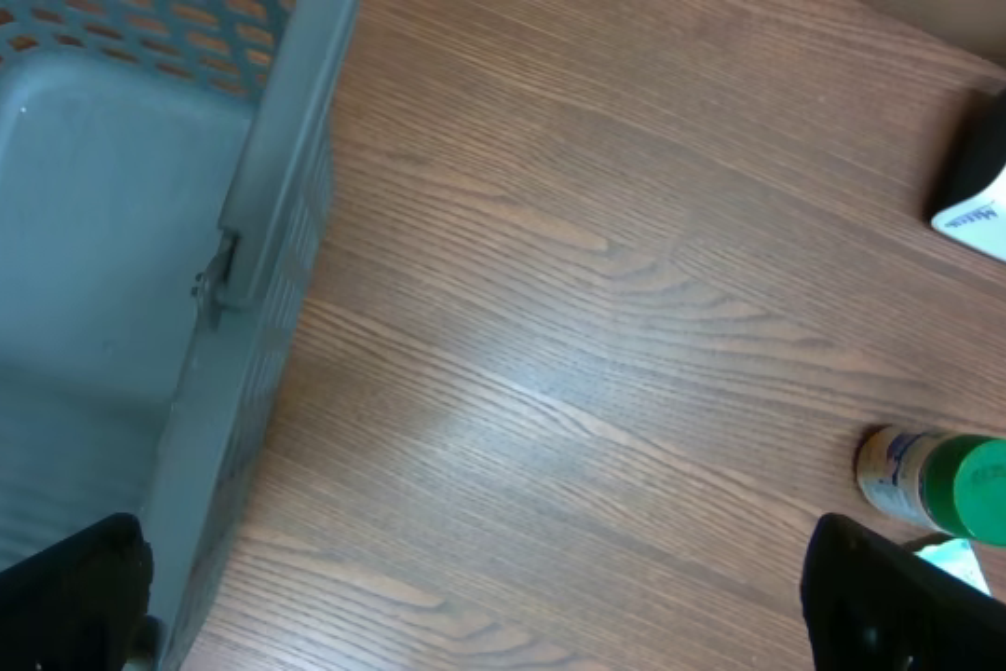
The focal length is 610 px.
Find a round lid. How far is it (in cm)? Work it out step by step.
Location: (986, 474)
Opposite edges: (983, 438), (983, 541)
Size in the image = 541 − 438 = 103 px
True size ≈ 6.2 cm
Distance = focal length × true size ÷ size in the image = 610 × 6.2 ÷ 103 = 36.7 cm
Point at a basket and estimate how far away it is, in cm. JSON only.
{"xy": [92, 170], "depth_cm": 40.6}
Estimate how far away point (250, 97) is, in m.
0.39
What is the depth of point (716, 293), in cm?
44.9
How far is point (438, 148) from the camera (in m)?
0.44
